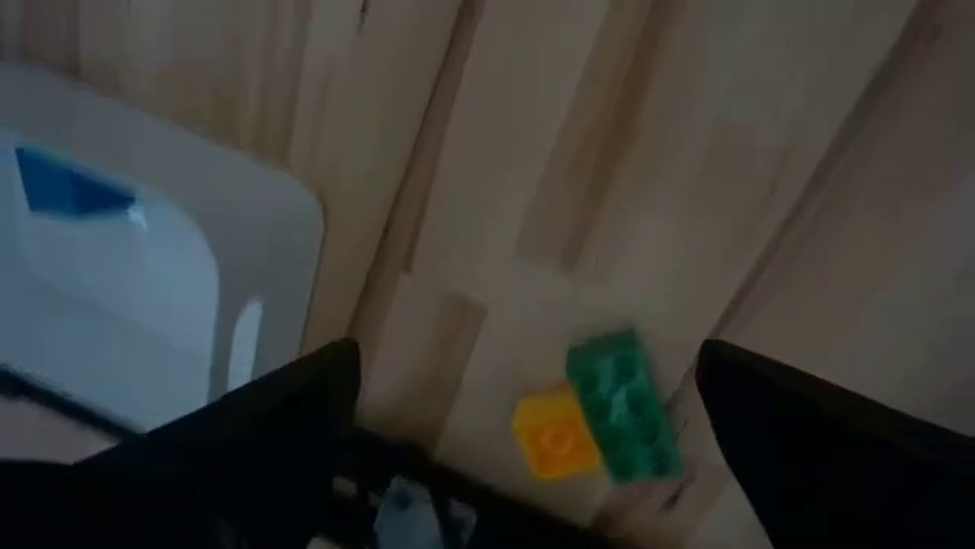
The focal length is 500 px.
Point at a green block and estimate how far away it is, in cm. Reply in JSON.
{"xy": [607, 368], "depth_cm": 21.0}
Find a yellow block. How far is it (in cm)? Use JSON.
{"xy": [550, 426], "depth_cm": 22.2}
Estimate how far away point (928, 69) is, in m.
0.16
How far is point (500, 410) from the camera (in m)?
0.25
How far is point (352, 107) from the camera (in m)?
0.21
